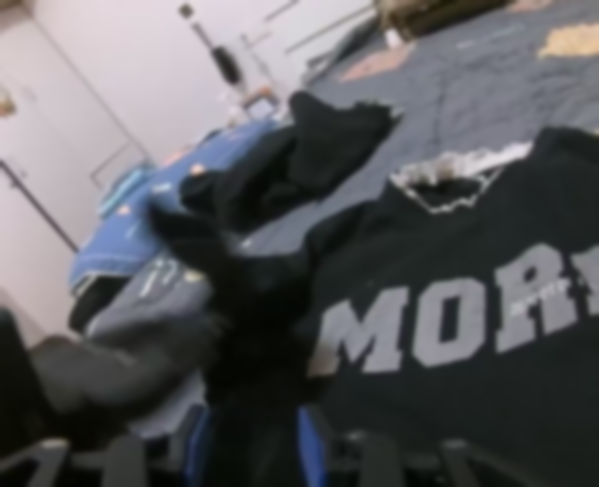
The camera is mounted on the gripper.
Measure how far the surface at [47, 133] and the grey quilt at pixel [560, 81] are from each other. 2239 millimetres
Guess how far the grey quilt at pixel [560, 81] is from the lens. 537 millimetres
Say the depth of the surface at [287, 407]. 296 millimetres
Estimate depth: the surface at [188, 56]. 2042 millimetres
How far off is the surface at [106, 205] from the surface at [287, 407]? 1113 millimetres
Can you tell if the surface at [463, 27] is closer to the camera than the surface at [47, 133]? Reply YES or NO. YES
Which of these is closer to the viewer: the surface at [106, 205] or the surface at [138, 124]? the surface at [106, 205]
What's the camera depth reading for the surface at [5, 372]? 145 millimetres
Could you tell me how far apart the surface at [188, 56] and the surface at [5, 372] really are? 2178 millimetres
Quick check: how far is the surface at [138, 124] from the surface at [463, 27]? 1887 millimetres
